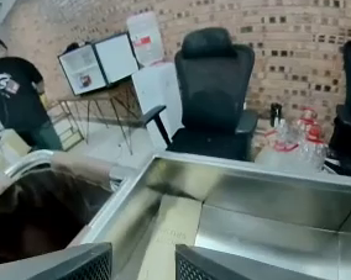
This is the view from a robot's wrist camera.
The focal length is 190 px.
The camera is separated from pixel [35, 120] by 169 centimetres.
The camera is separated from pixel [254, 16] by 173 centimetres.
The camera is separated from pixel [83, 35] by 277 centimetres.
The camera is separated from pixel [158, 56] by 219 centimetres.
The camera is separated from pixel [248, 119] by 119 centimetres.
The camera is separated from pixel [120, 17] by 235 centimetres.
